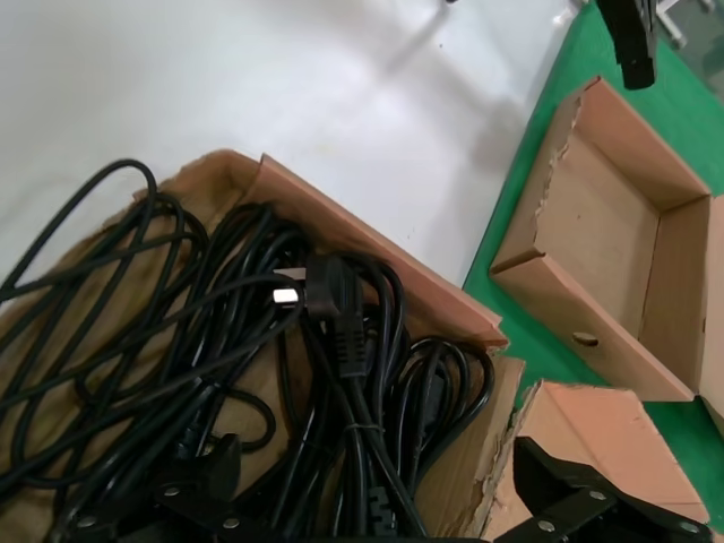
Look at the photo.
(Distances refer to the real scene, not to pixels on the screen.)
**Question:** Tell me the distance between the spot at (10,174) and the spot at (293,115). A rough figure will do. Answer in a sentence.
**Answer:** A straight line from the spot at (10,174) to the spot at (293,115) would be 18 cm long.

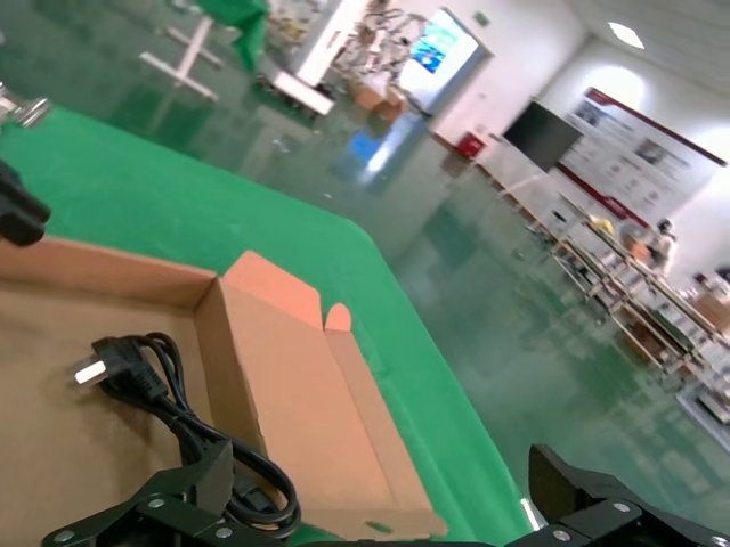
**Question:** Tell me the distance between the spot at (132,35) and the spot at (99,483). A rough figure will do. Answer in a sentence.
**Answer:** A straight line from the spot at (132,35) to the spot at (99,483) would be 420 cm long.

